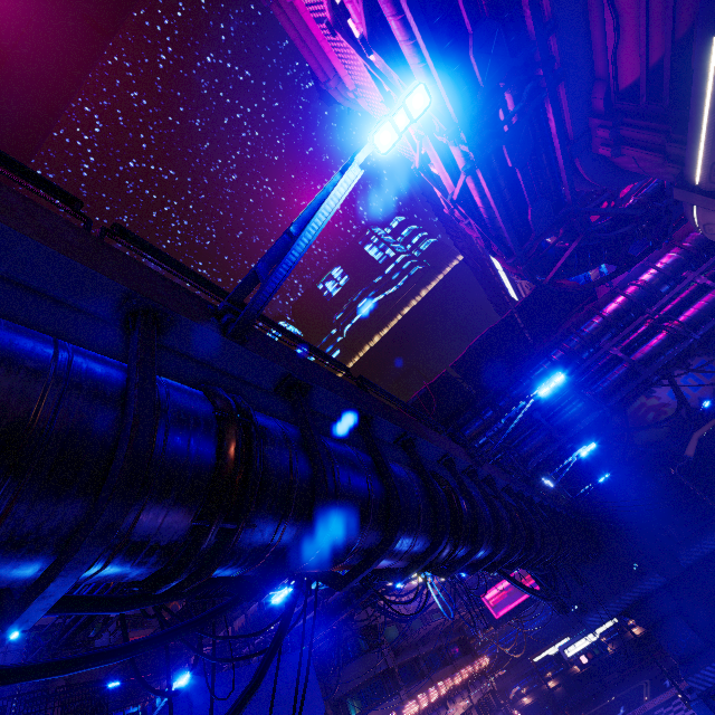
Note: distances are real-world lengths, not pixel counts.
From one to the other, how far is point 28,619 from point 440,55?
33.9ft

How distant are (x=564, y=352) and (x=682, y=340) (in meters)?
4.90

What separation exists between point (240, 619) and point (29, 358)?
101 feet

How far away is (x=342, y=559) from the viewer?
4473 mm

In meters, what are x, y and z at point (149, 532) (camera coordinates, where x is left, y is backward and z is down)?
(1.52, -2.61, 1.28)

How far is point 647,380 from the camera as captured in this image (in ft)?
58.9

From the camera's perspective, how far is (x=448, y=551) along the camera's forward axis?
6418mm

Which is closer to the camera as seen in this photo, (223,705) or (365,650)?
(223,705)

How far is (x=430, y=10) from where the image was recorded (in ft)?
22.7

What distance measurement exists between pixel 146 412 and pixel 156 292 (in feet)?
4.82

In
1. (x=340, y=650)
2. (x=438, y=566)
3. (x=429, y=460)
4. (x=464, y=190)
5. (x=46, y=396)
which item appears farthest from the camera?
(x=340, y=650)

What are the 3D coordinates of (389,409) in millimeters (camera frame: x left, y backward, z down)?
(-616, -6914, 1005)

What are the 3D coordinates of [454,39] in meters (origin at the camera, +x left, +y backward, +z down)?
(-1.99, -7.35, -6.53)

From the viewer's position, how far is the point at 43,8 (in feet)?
118

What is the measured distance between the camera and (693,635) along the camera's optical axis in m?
21.2

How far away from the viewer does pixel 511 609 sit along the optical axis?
139 ft

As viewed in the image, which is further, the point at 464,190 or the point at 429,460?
the point at 464,190

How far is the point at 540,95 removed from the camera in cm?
843

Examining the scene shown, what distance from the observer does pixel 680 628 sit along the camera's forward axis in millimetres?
21547

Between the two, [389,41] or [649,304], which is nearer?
[389,41]

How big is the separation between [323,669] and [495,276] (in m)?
51.8

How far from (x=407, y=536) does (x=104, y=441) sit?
4400 millimetres

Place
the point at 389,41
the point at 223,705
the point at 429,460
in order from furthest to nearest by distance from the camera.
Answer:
1. the point at 223,705
2. the point at 389,41
3. the point at 429,460
